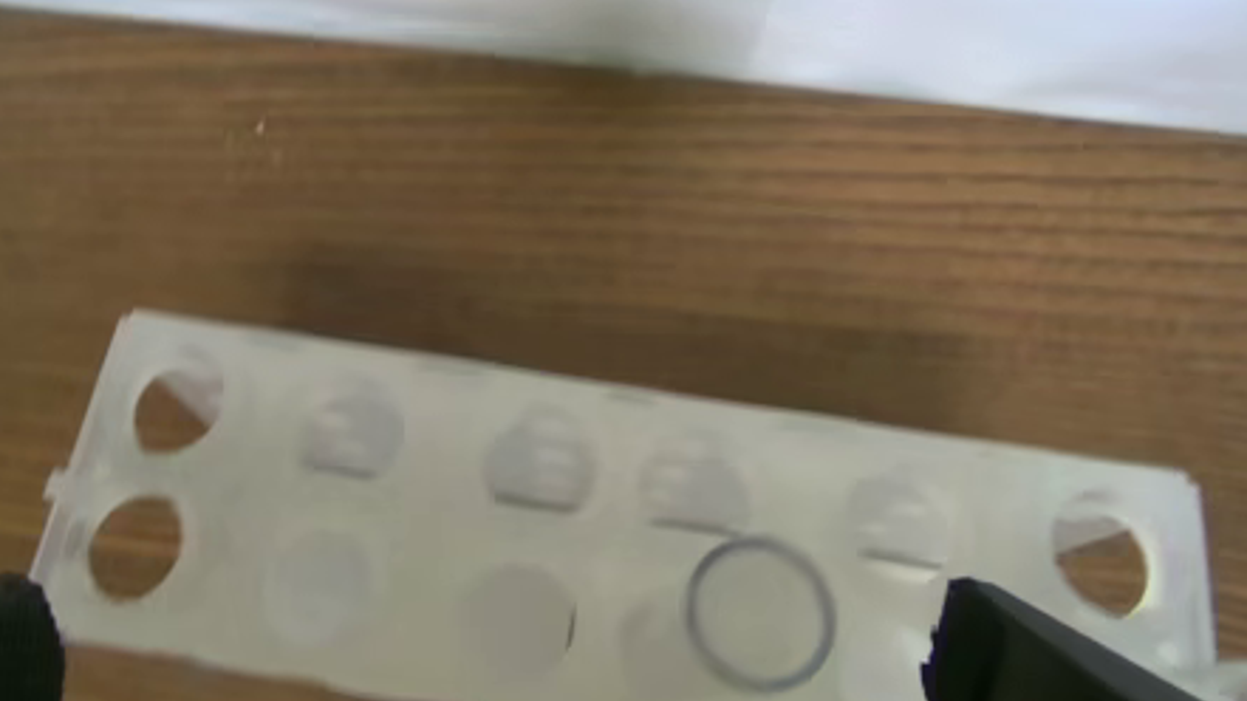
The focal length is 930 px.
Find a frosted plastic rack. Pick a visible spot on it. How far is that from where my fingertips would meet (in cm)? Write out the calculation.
Where the fingertips would meet: at (492, 635), depth ~ 9.9 cm
Frosted plastic rack: at (442, 527), depth ~ 15.2 cm
Ahead = object depth - fingertip depth = 15.2 - 9.9 = 5.3 cm
Right of the fingertips ~ -0.8 cm
Down from the fingertips ~ -0.2 cm
Straight-line distance = sqrt(ahead**2 + right**2 + down**2) = sqrt(5.3**2 + (-0.8)**2 + (-0.2)**2) = 5.4 cm
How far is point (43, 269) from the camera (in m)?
0.272
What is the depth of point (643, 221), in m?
0.271
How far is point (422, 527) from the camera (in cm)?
15.2
